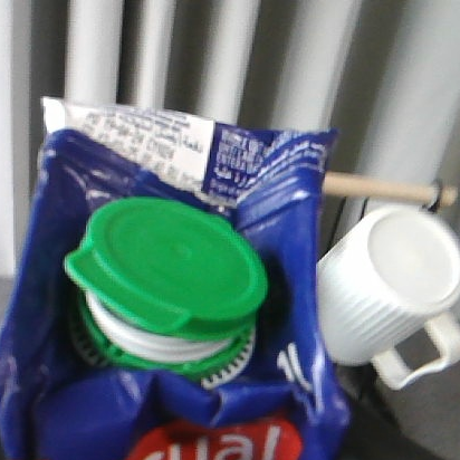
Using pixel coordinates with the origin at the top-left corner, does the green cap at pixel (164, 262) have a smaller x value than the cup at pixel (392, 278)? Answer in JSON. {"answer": "yes"}
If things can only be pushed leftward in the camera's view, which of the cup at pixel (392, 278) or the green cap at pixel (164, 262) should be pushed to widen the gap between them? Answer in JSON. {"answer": "the green cap"}
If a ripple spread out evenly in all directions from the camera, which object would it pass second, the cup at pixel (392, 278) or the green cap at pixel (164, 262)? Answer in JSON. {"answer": "the cup"}
